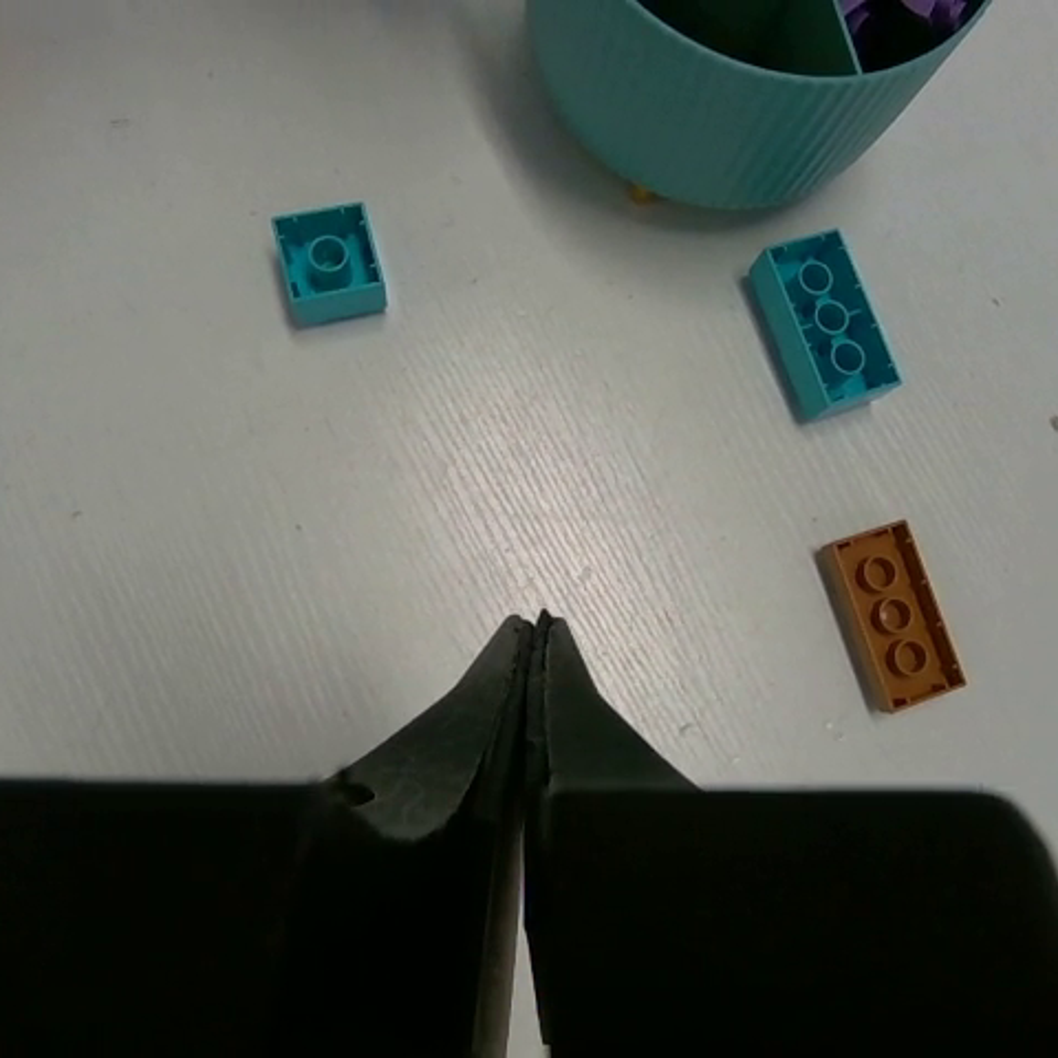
If you crop this photo a little at a time from the top edge, which of the small teal lego at pixel column 827, row 336 or the orange brick at pixel column 887, row 600 gets cut off first? Format: JSON -> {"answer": "the small teal lego"}
If the items were listed from top to bottom as they appear in the image, would the small teal lego at pixel column 827, row 336 come before the orange brick at pixel column 887, row 600? Format: JSON -> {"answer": "yes"}
